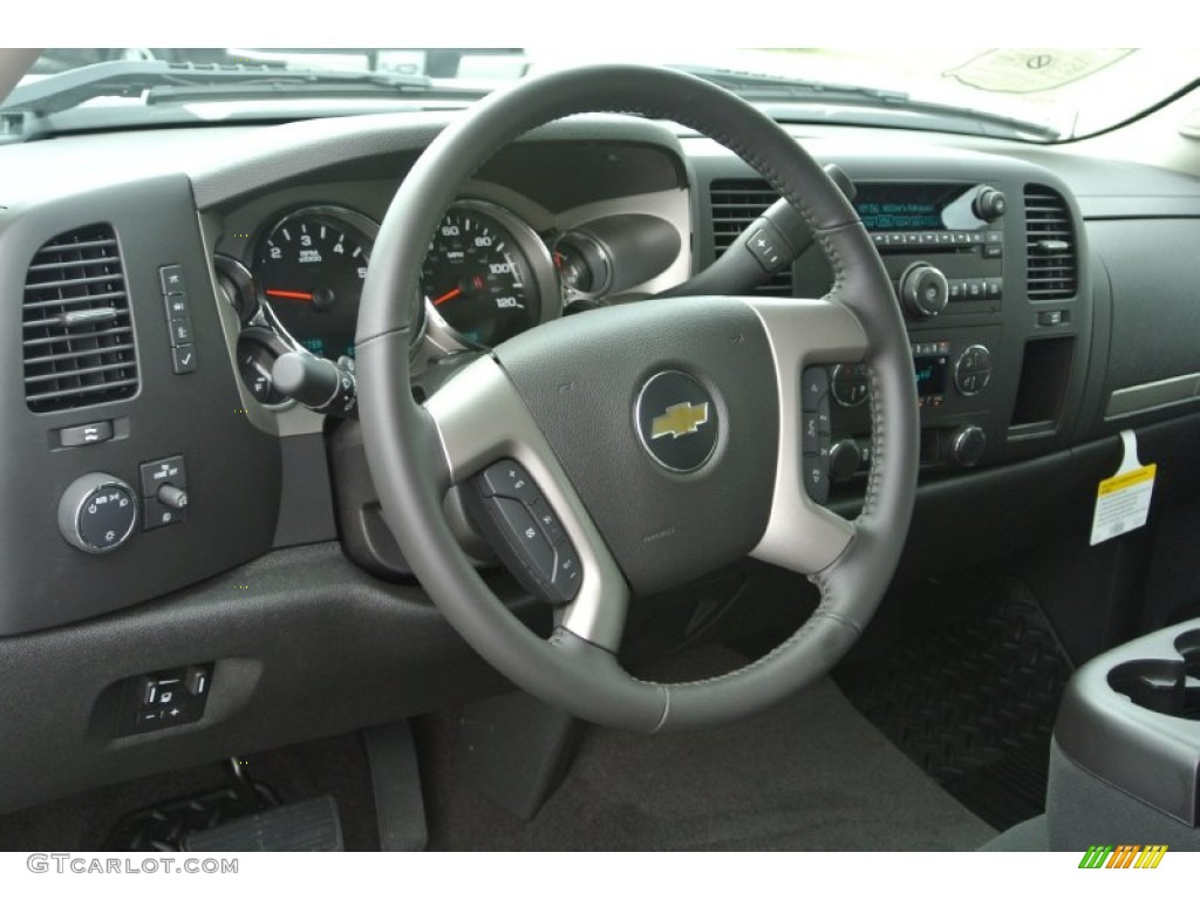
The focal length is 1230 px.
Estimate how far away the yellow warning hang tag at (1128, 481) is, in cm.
219.7
